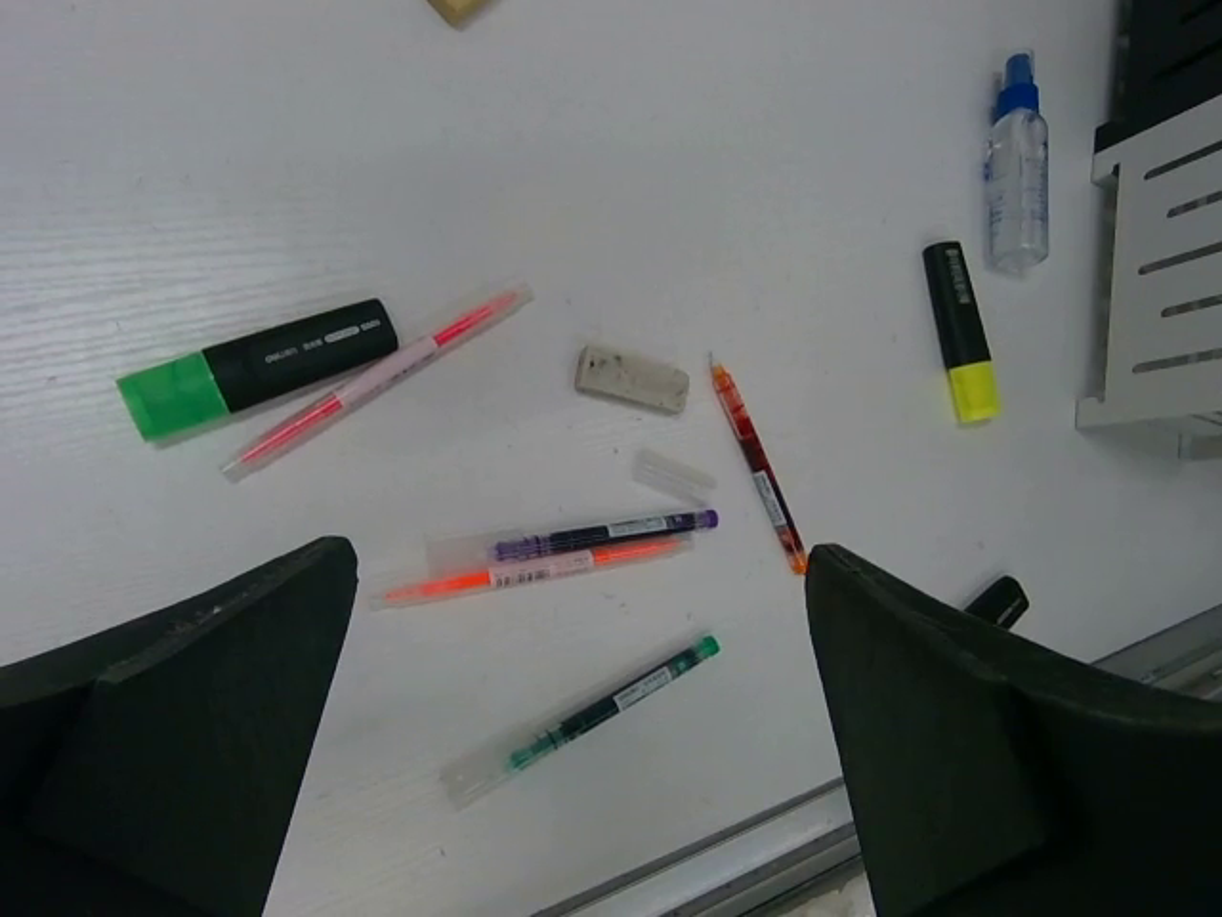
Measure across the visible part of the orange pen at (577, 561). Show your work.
Actual span ≈ 15.0 cm
Opposite edges: (372, 599), (690, 541)
Apparent span = √((690 − 372)² + (599 − 541)²) = 323 px
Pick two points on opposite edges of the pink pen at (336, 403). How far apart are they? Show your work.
Actual span ≈ 15.3 cm
Opposite edges: (224, 473), (526, 286)
Apparent span = √((526 − 224)² + (473 − 286)²) = 355 px
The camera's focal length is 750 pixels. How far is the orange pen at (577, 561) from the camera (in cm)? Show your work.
Distance = focal length × actual span / apparent span = 750 × 15.0 / 323 = 34.8 cm
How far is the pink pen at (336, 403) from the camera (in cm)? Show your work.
Distance = focal length × actual span / apparent span = 750 × 15.3 / 355 = 32.3 cm
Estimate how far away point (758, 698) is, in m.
0.375
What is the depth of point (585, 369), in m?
0.345
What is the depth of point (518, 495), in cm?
34.0
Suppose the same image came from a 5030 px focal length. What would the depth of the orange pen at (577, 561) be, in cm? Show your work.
Distance = focal length × actual span / apparent span = 5030 × 15.0 / 323 = 233.6 cm
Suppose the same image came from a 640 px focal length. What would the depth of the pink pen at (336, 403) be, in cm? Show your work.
Distance = focal length × actual span / apparent span = 640 × 15.3 / 355 = 27.6 cm
